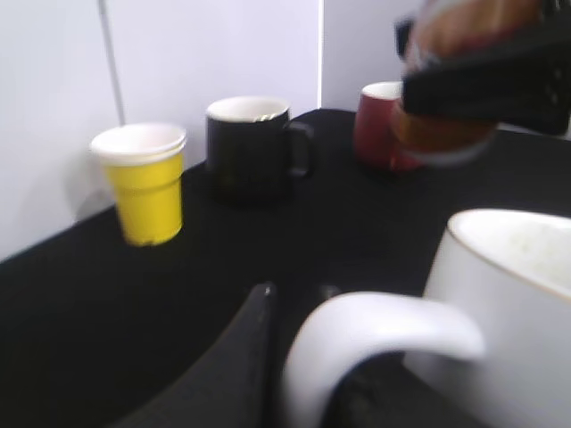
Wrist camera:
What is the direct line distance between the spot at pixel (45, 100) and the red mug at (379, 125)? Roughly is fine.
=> 316 millimeters.
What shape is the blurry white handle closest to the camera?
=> A curved arch
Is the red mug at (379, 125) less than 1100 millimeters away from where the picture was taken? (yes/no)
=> Yes.
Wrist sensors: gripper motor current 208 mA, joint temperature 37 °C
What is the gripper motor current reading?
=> The gripper motor current is 208 mA.
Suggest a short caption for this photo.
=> Assorted cups on a black surface
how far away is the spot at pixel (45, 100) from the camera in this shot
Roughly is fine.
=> 355 millimeters.
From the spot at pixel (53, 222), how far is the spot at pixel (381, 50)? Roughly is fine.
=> 524 millimeters.
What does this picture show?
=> Several cups and mugs of different colours stand on a black surface in front of a pale wall, with a blurry dark gripper finger and an orange-brown object at the upper right.
